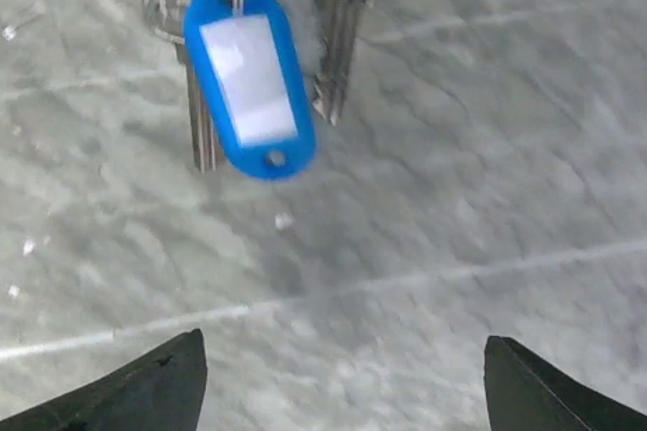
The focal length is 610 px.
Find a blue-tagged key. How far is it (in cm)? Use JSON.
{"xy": [245, 62], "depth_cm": 12.9}
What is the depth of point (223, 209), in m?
0.160
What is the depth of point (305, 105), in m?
0.138
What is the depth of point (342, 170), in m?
0.156
